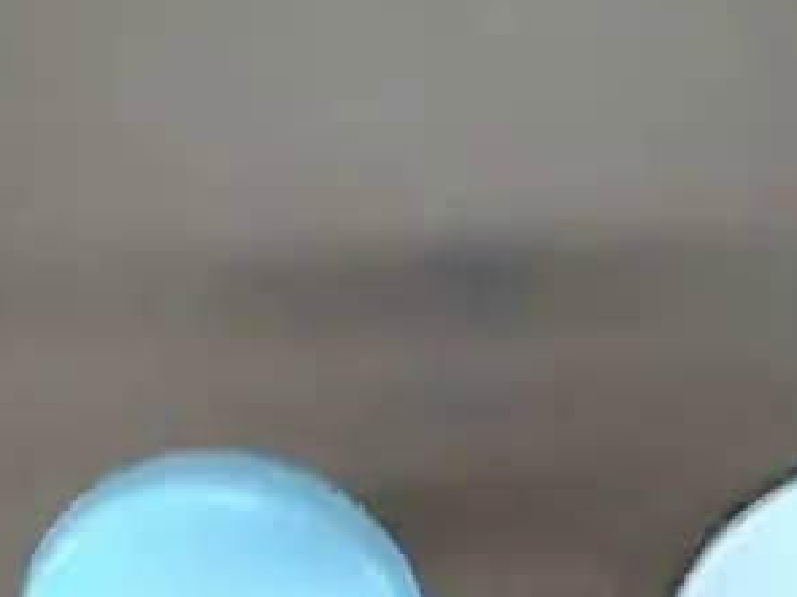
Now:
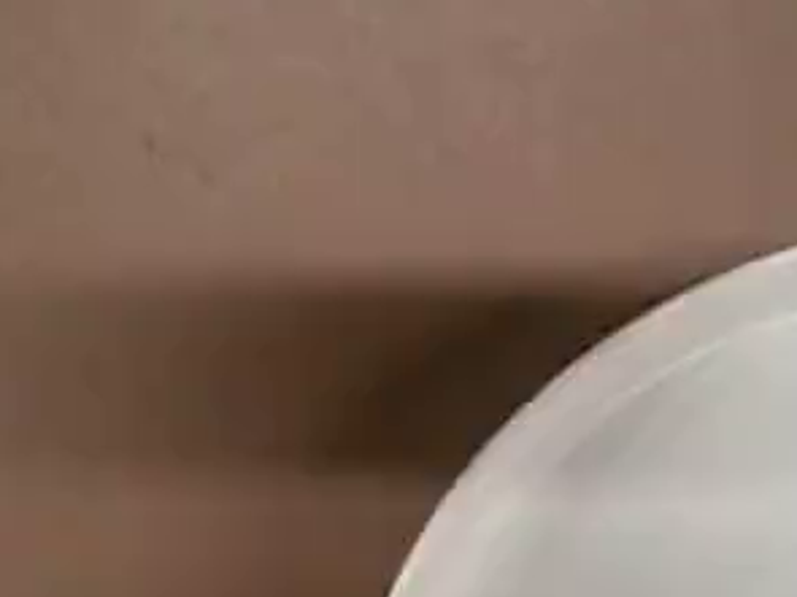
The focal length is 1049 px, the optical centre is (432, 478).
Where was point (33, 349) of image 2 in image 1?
[530, 506]
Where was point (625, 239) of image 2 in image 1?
[752, 454]
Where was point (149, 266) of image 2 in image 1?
[575, 474]
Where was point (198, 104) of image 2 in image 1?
[595, 417]
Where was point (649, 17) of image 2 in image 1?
[758, 378]
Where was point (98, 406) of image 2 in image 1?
[554, 525]
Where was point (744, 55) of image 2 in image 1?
[793, 388]
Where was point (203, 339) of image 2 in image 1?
[595, 498]
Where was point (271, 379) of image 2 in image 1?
[620, 511]
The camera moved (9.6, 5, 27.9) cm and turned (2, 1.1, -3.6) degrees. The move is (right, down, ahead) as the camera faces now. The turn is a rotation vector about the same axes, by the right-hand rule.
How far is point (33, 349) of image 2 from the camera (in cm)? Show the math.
Same point in image 1: (530, 506)
Lens distortion: small
Corrected for the turn = (530, 506) rotated by (-2, -1.1, 3.6) degrees = (507, 548)
Parallax in x = 507 − 33 = 474 px
Pixels from centre = 507 − 432 = 75 px
Depth = (focal length × move right − pixels from centre × move ahead) / parallax = (1049 × 9.6 − 75 × 27.9) / 474 = (10070.4 − 2092.5) / 474 = 7977.9 / 474 = 16.8 cm
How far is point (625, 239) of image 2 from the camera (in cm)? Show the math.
Same point in image 1: (752, 454)
Lens distortion: small
Corrected for the turn = (752, 454) rotated by (-2, -1.1, 3.6) degrees = (730, 510)
Parallax in y = 510 − 239 = 271 px
Pixels from centre = 510 − 478 = 32 px
Depth = (focal length × move down − pixels from centre × move ahead) / parallax = (1049 × 5 − 32 × 27.9) / 271 = (5245 − 892.8) / 271 = 4352.2 / 271 = 16.1 cm
